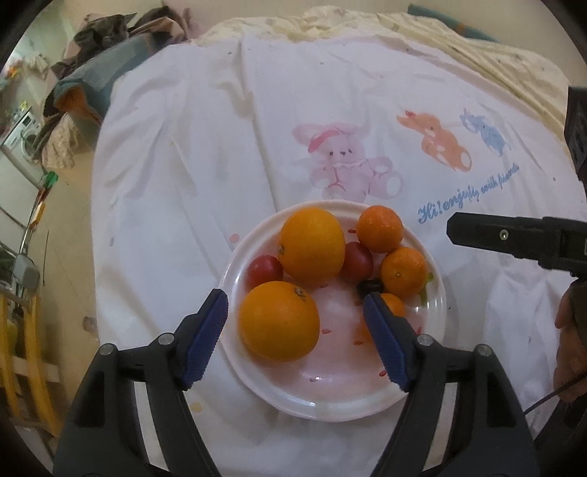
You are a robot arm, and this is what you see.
Query: How far off is the point at (448,261) from whoever took this picture (centimetres)? Answer in a sentence.
Result: Seen from the camera, the point at (448,261) lies at a depth of 19.9 centimetres.
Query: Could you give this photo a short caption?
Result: Gripper reaching over a fruit plate
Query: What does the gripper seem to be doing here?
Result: Picking fruit from a plate
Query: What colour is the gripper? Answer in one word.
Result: Black
